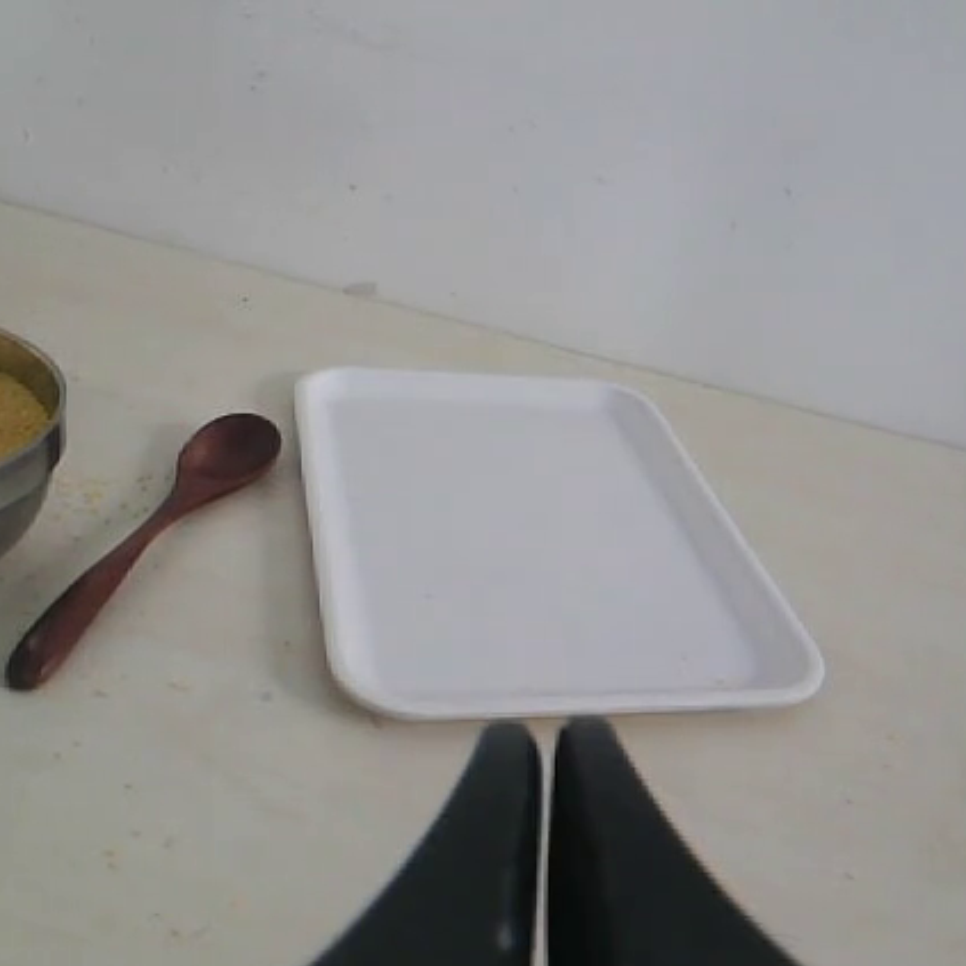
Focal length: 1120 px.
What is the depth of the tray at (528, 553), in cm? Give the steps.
Actual size ≈ 20.0 cm
Edge pixels: (314, 547), (738, 531)
Size in the image = √((738 − 314)² + (547 − 531)²) = 424 px
Depth = focal length × actual size / size in the image = 1120 × 20.0 / 424 = 52.8 cm
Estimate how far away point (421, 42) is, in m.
0.625
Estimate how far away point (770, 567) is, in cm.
52.7
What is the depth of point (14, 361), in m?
0.441
